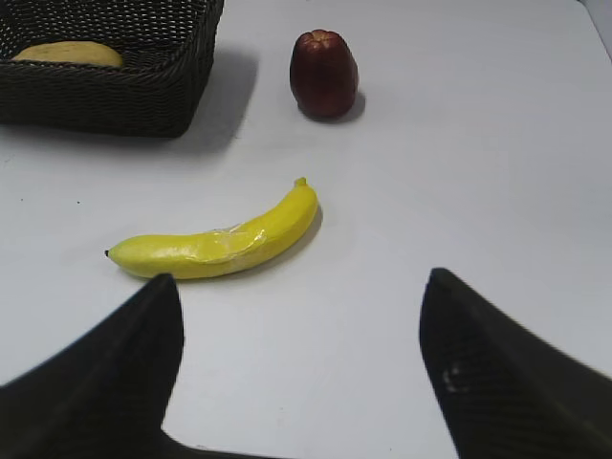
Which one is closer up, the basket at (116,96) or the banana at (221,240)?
The banana

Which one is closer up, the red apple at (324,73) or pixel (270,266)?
Pixel (270,266)

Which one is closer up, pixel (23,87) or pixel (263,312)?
Pixel (263,312)

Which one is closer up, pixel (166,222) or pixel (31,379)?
Pixel (31,379)

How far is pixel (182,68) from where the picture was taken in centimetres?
About 41.0 centimeters

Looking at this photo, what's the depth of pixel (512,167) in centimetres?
About 42.8 centimeters

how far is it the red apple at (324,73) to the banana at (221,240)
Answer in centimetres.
About 19.6 centimeters

